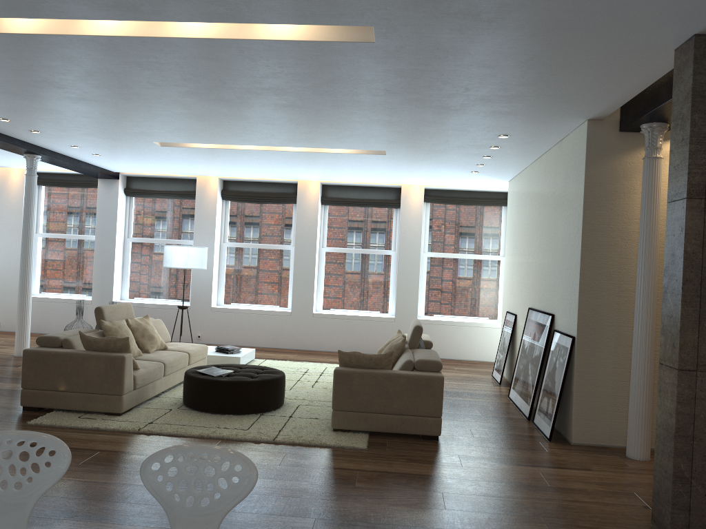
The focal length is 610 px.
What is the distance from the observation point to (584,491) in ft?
14.4

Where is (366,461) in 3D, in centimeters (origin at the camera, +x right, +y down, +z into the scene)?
(11, 155, 481)

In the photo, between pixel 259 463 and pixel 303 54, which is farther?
pixel 259 463

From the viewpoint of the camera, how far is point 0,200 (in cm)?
1128

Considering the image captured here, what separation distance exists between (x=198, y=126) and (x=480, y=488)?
4.76m

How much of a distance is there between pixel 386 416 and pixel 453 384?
2.99m

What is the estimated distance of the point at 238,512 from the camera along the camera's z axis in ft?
12.2

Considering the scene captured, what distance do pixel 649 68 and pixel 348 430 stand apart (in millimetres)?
3790

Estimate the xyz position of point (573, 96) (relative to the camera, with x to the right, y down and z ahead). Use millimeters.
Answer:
(1778, -1360, 4934)

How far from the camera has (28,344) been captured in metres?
8.80

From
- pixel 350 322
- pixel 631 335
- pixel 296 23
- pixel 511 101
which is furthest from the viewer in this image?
pixel 350 322

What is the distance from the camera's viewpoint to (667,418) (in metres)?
3.68

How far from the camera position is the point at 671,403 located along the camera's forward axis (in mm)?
3644

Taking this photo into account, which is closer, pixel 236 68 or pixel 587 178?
pixel 236 68

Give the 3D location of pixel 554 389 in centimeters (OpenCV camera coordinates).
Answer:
(194, 120, 587)

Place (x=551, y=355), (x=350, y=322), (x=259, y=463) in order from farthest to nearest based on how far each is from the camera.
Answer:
(x=350, y=322)
(x=551, y=355)
(x=259, y=463)

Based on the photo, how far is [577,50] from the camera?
3.95 m

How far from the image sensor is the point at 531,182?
7906mm

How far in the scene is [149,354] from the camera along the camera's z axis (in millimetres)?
7072

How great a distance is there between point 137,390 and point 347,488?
278 centimetres

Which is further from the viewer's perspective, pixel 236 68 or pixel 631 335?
pixel 631 335

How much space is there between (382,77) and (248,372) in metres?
3.40

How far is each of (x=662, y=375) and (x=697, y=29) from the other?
2.06 meters
